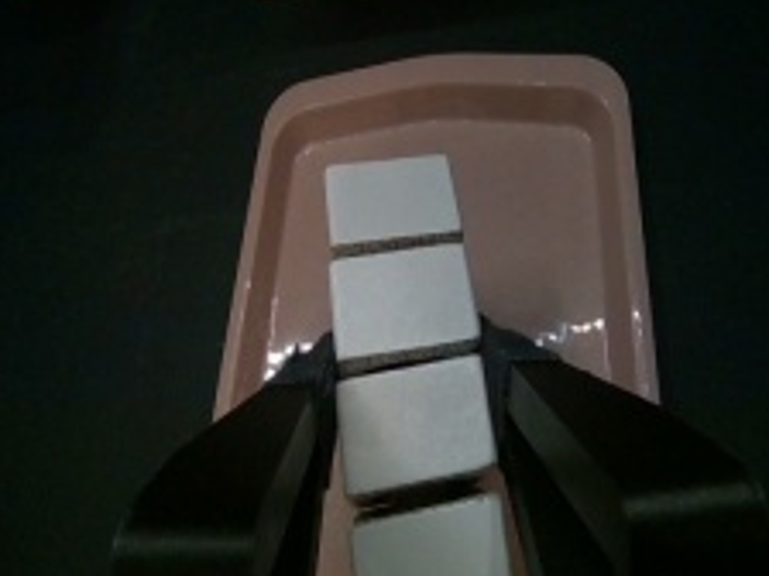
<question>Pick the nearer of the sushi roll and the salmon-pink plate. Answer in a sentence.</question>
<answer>From the camera's viewpoint, the closer of the sushi roll and the salmon-pink plate is the sushi roll.</answer>
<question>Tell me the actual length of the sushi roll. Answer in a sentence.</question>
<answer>The physical length of the sushi roll comes to roughly 34 mm.</answer>
